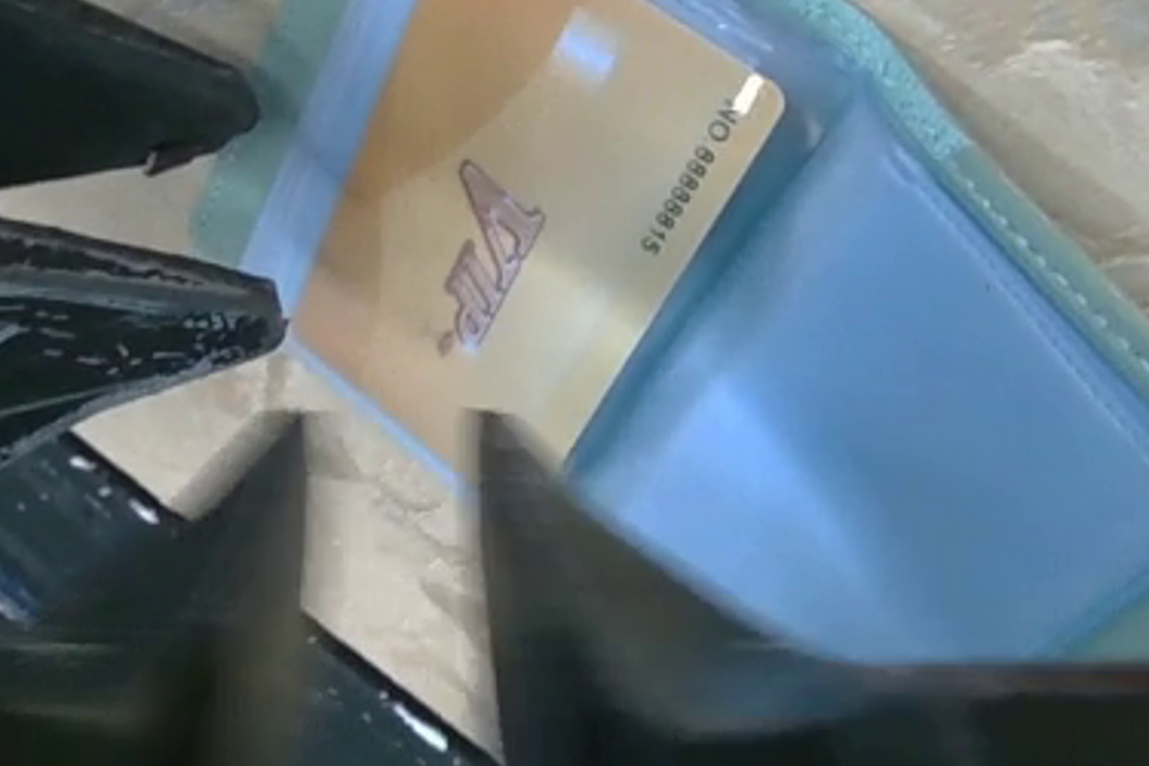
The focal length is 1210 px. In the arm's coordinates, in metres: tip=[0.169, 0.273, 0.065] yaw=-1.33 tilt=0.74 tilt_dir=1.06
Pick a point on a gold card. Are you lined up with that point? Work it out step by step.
Gold card: at (559, 145)
Where the gripper would land, going straight down: (556, 320)
Gap right in the picture ≈ -0.002 m
Gap up in the picture ≈ 0.027 m
Picture right, in the arm's axes = (cos(yaw), sin(yaw)) = (cos(-1.33), sin(-1.33)) = (0.238, -0.971)
Picture up, in the arm's axes = (-sin(yaw), cos(yaw)) = (0.971, 0.238)
Move = gap right × picture right + gap up × picture up = -0.002 × (0.238, -0.971) + 0.027 × (0.971, 0.238) = (0.026, 0.008) m
Target = tip + move = (0.169, 0.273) + (0.026, 0.008) = (0.195, 0.281) m
Length of the move = √(0.026² + 0.008²) = 0.027 m
Lined up (within 0.02 m)? 0.027 ≥ 0.02, so no
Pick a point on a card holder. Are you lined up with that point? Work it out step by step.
Card holder: at (893, 421)
Where the gripper would land, going straight down: (556, 320)
Gap right in the picture ≈ 0.051 m
Gap up in the picture ≈ 0.001 m
Picture right, in the arm's axes = (cos(yaw), sin(yaw)) = (cos(-1.33), sin(-1.33)) = (0.238, -0.971)
Picture up, in the arm's axes = (-sin(yaw), cos(yaw)) = (0.971, 0.238)
Move = gap right × picture right + gap up × picture up = 0.051 × (0.238, -0.971) + 0.001 × (0.971, 0.238) = (0.013, -0.049) m
Target = tip + move = (0.169, 0.273) + (0.013, -0.049) = (0.182, 0.224) m
Length of the move = √(0.013² + (-0.049)²) = 0.051 m
Lined up (within 0.02 m)? 0.051 ≥ 0.02, so no
